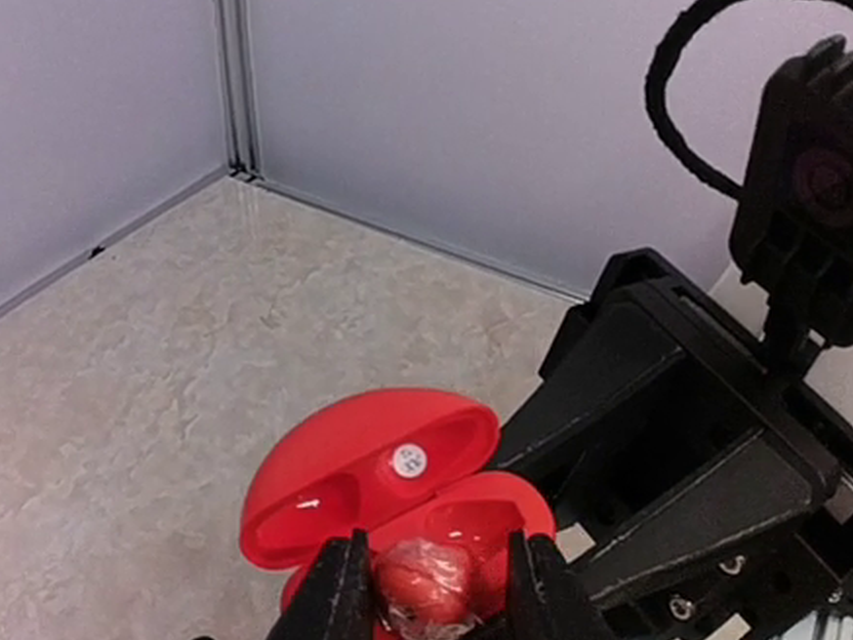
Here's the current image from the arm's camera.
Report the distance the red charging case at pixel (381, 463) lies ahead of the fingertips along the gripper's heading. Estimated 1.5 centimeters.
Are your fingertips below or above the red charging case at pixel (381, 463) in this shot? In the shot, the fingertips are below the red charging case at pixel (381, 463).
